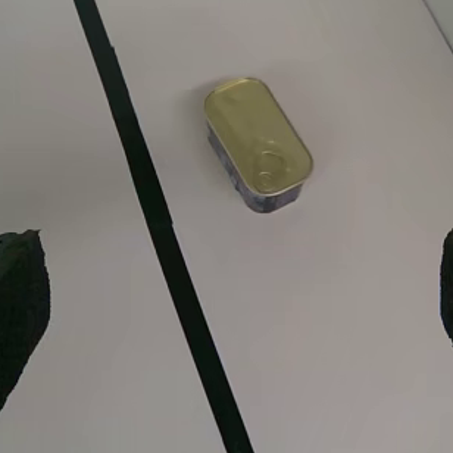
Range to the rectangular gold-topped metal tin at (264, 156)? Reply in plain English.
The rectangular gold-topped metal tin at (264, 156) appears at a camera distance of 44.1 cm.

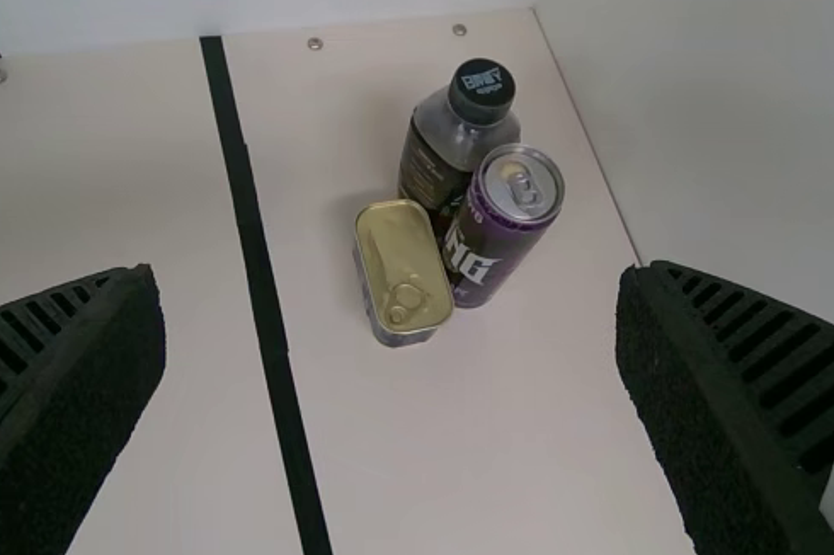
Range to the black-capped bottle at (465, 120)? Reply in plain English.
The black-capped bottle at (465, 120) appears at a camera distance of 42.0 cm.

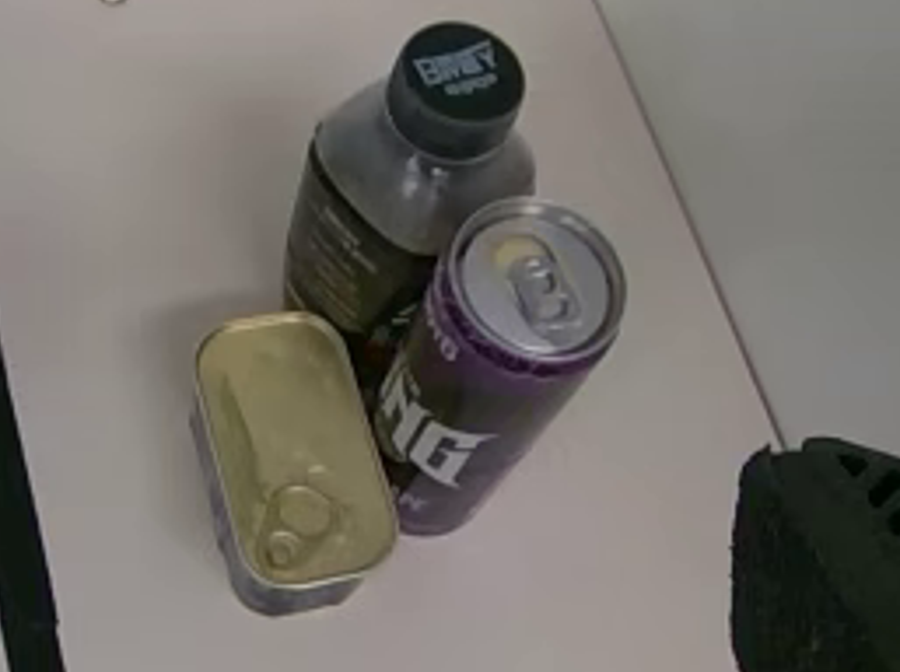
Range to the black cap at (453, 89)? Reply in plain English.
The black cap at (453, 89) appears at a camera distance of 41.0 cm.

